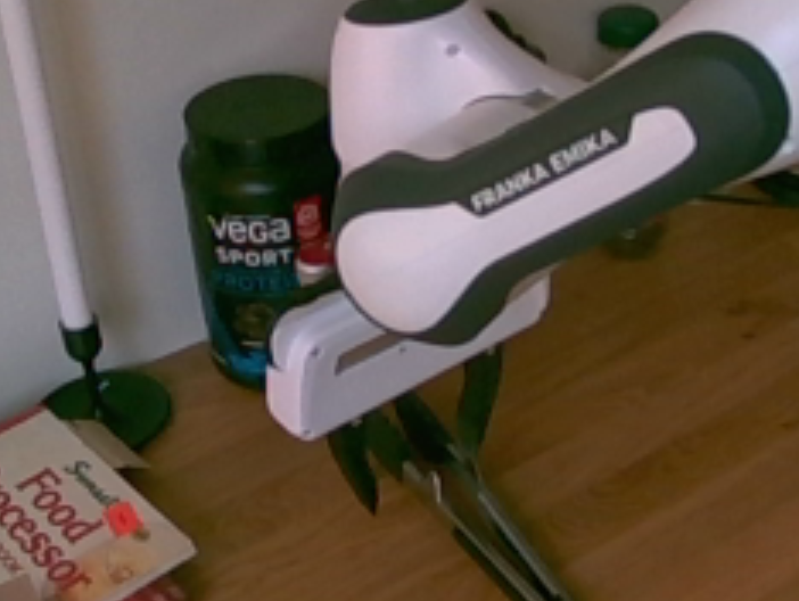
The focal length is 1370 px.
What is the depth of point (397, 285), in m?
0.64
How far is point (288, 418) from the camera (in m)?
0.81
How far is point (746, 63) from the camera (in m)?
0.54
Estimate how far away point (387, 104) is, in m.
0.73
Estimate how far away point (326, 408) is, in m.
0.81
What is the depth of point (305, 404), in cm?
79.6
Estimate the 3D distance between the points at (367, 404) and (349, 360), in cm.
3.8
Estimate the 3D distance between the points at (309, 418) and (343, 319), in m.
0.06
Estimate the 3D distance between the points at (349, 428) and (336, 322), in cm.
8.7
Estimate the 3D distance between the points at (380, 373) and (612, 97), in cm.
32.8
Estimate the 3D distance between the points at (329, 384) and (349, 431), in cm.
5.4
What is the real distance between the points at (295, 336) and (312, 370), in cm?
2.2
